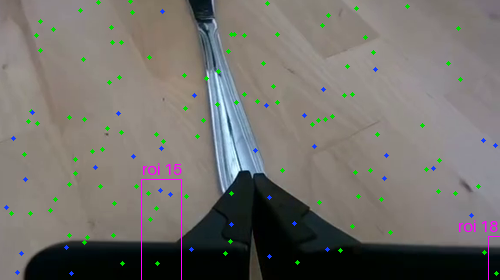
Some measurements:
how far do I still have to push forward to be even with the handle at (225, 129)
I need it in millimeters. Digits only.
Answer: 20
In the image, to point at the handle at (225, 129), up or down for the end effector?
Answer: up
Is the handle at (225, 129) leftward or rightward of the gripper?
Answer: left
